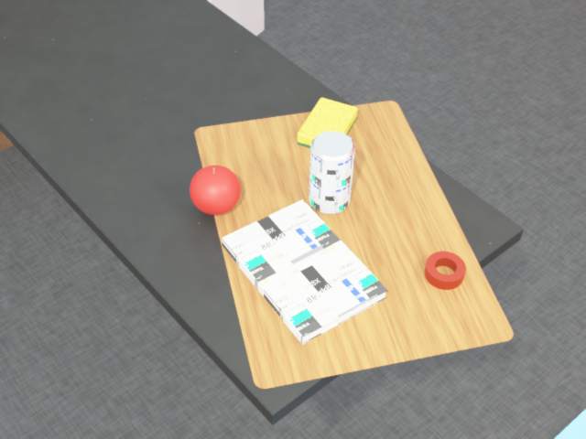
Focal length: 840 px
The distance from the book seen at (303, 271) to point (276, 242) is 0.07 m.
The distance from the camera to the book seen at (303, 271) comes out to 1.22 m.
Seen from the camera, of the sponge seen at (327, 121) and the can seen at (330, 172) the further one is the sponge.
